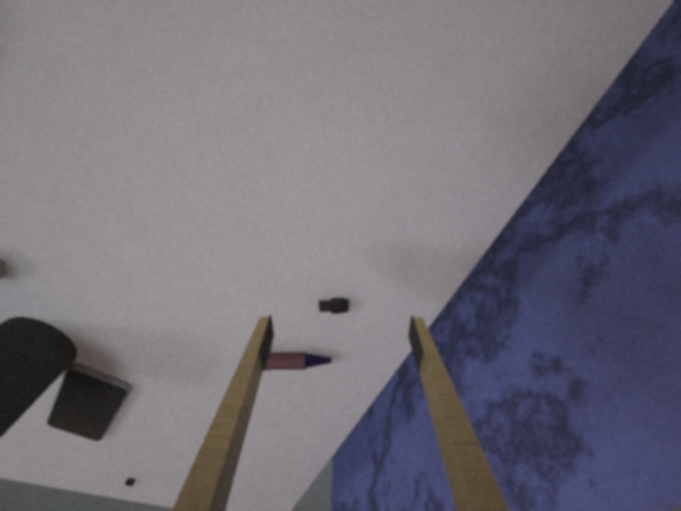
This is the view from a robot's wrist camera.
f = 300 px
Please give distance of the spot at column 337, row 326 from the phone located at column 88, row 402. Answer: 33.4 cm
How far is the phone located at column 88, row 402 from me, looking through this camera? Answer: The phone located at column 88, row 402 sits about 37.6 cm away.
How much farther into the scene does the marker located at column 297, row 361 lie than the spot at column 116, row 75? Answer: 11.8 cm, approximately.
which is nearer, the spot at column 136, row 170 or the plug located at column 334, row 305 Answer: The closer one is the spot at column 136, row 170.
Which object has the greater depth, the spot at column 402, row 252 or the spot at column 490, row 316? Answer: It would be the spot at column 490, row 316.
